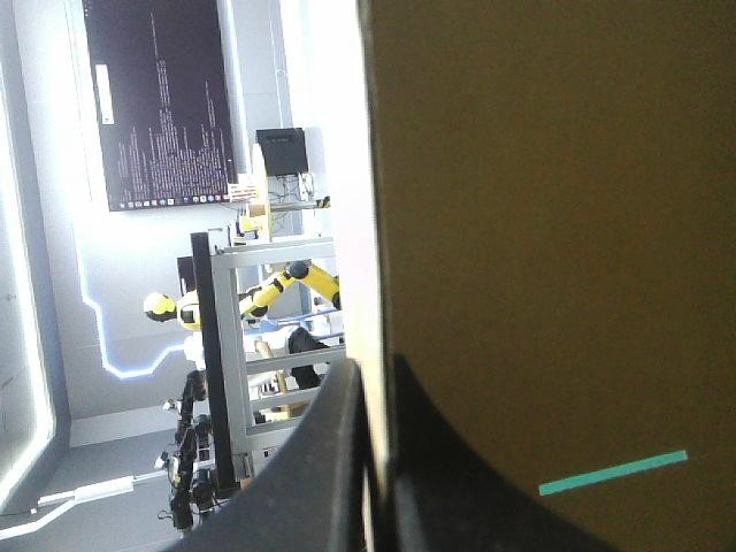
The spot at 44,428 is less than 7 m from camera, true? Write 1 for yes and 0 for no.
1

Say the depth of the spot at 106,92. Report lengths in metres.
5.22

which is nearer, the spot at 132,253 or the spot at 21,476
spot at 21,476

I want to know how far the spot at 215,63 is from the camera. Report lengths in metres.
5.48

Please determine how far apart the spot at 171,106 and the spot at 21,476 are. Report lengths in metres.
3.38

What distance is the spot at 171,106 from the camera at, in metres?
5.39

